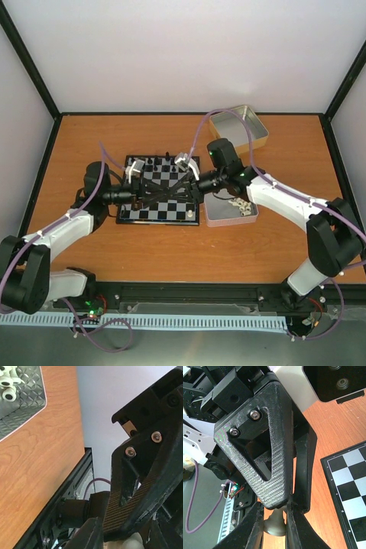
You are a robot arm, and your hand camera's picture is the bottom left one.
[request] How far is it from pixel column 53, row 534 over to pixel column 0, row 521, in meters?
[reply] 0.172 m
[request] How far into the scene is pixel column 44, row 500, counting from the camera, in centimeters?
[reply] 50.2 cm
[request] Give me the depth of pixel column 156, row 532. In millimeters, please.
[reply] 80 mm
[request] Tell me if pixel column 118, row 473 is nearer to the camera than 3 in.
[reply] No
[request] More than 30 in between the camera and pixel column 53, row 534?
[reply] No
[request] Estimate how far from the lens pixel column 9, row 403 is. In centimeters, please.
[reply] 37.4 cm
